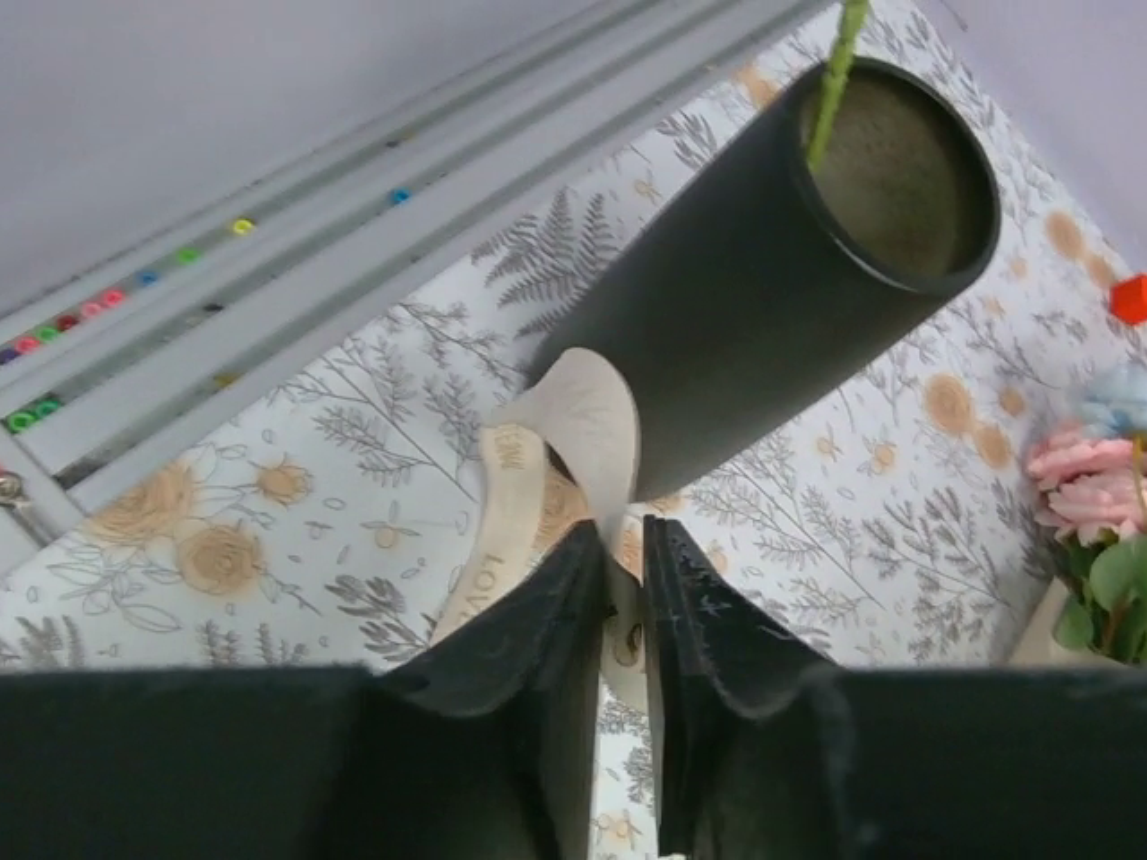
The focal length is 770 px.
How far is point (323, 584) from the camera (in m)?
0.318
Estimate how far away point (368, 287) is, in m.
0.366
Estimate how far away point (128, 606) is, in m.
0.290
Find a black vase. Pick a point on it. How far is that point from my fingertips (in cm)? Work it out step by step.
Where the fingertips would meet: at (623, 535), depth: about 14.9 cm
Black vase: at (791, 264), depth: about 20.0 cm
Ahead = object depth - fingertip depth = 20.0 - 14.9 = 5.1 cm
Right of the fingertips: about 4.3 cm
Down from the fingertips: about -6.4 cm
Distance = sqrt(ahead^2 + right^2 + down^2) = sqrt(5.1^2 + 4.3^2 + (-6.4)^2) = 9.2 cm
